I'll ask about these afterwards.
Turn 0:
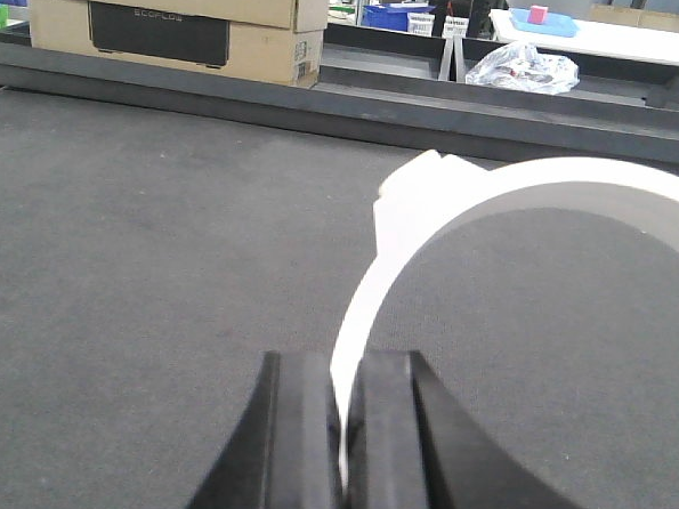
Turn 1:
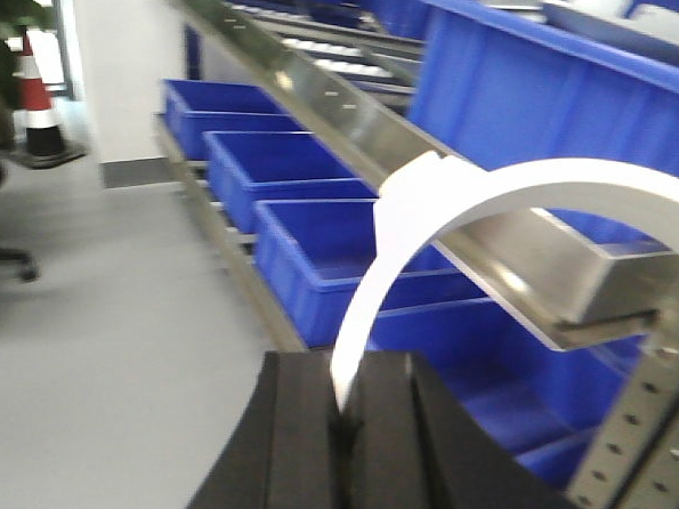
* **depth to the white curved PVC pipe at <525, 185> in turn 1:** 12.8 cm.
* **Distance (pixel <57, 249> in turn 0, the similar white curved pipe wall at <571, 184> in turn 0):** 61.6 cm.
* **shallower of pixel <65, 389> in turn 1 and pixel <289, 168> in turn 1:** Pixel <65, 389> in turn 1.
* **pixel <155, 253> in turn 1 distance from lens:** 211.6 cm.
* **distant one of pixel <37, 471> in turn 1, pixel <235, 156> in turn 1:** Pixel <235, 156> in turn 1.
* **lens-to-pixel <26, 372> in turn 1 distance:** 156.4 cm.
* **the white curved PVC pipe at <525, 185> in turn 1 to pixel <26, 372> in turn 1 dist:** 172.2 cm.
